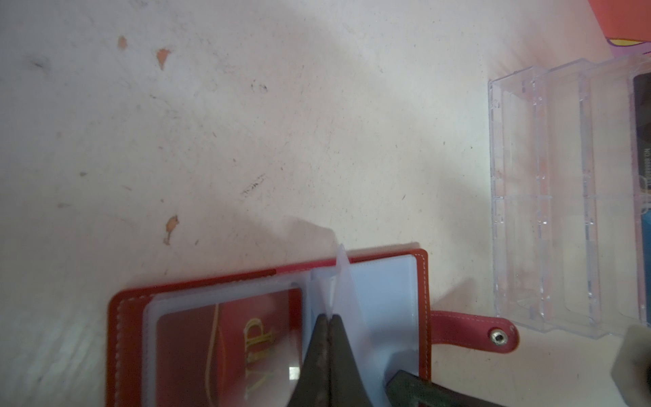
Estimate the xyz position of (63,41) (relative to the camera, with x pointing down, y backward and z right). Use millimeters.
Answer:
(-50, -77, -90)

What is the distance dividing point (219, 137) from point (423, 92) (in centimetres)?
13.9

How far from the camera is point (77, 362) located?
3.01 inches

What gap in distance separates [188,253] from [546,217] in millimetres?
266

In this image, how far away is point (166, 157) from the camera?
0.294ft

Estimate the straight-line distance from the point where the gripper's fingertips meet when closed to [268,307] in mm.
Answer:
30

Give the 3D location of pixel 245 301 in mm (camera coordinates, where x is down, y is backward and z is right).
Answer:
(41, -101, -36)

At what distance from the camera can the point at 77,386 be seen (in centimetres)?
7.6

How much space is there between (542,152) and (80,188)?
301mm

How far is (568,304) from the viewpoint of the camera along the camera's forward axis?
18.3cm

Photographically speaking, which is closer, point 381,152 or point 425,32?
point 381,152

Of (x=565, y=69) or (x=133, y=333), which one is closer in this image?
(x=133, y=333)

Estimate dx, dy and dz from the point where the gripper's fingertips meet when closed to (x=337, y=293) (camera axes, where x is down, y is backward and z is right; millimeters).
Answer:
(-5, -26, 6)

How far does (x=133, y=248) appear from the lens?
0.084 metres

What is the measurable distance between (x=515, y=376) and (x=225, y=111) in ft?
1.011

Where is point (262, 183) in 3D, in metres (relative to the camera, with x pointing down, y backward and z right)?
(-0.008, -0.107, -0.031)

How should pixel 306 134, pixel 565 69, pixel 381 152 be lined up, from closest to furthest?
pixel 306 134 → pixel 381 152 → pixel 565 69

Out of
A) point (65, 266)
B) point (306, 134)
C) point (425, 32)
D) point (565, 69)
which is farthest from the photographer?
point (565, 69)

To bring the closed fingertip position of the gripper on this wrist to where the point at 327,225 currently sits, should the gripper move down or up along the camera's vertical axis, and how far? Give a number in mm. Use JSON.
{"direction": "up", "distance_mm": 38}

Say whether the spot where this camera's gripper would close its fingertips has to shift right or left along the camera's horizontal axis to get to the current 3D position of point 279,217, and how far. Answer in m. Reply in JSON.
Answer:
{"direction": "left", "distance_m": 0.023}

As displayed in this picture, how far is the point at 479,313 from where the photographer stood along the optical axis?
18.6 cm

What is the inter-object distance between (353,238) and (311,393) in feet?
0.256

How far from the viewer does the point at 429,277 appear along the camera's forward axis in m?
0.158

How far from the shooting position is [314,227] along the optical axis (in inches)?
4.68

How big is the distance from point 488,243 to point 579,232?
0.233ft

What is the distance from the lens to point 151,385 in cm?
8.4

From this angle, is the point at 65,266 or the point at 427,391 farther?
the point at 427,391
